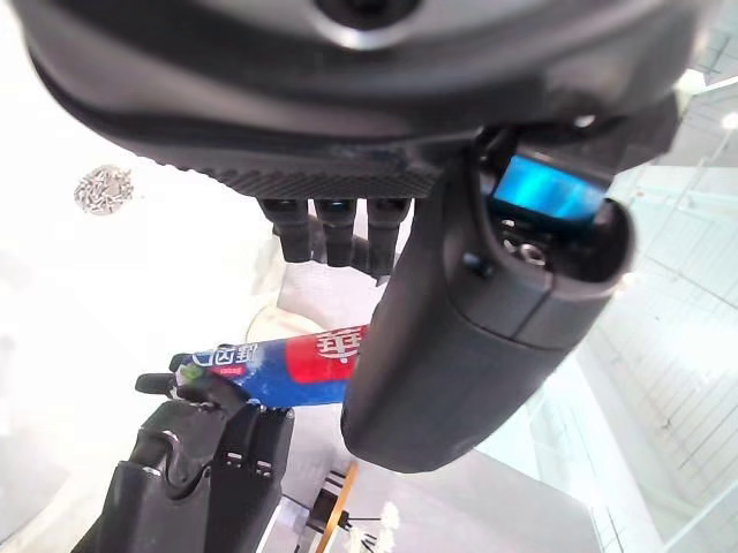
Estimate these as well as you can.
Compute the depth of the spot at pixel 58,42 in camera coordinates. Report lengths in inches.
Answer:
Looks like 1.9 in.
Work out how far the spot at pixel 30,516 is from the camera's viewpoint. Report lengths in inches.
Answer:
Maybe 12.6 in.
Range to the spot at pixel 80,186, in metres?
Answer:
I'd say 0.379 m.
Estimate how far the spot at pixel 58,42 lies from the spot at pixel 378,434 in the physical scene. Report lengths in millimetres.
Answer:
They're about 92 mm apart.
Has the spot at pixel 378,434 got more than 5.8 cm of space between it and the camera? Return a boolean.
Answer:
true
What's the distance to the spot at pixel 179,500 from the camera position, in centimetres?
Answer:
15.2 cm or so.
